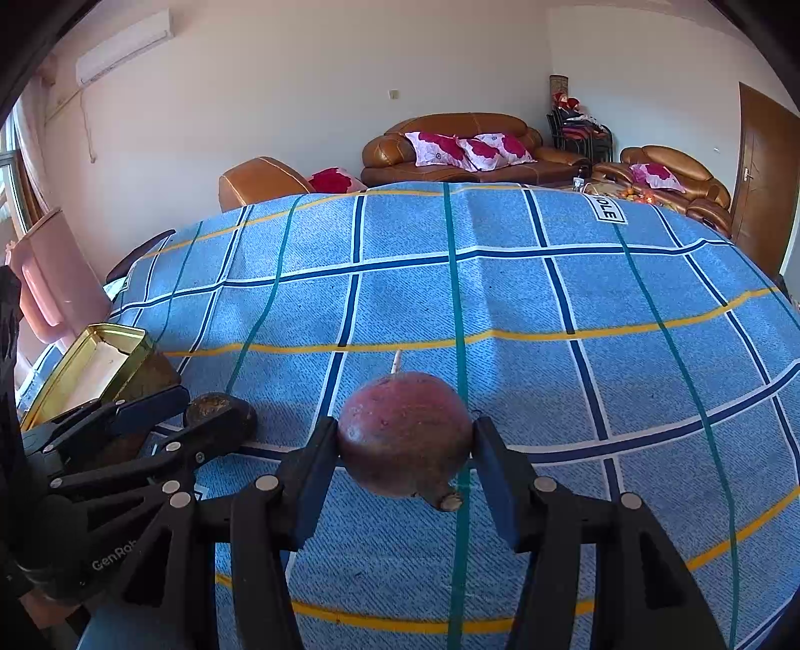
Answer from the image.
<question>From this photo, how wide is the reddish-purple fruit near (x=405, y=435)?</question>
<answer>1.9 inches.</answer>
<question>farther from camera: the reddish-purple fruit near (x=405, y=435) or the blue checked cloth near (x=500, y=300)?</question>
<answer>The blue checked cloth.</answer>
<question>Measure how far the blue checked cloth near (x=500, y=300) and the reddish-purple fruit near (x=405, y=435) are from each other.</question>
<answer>5.6 inches.</answer>
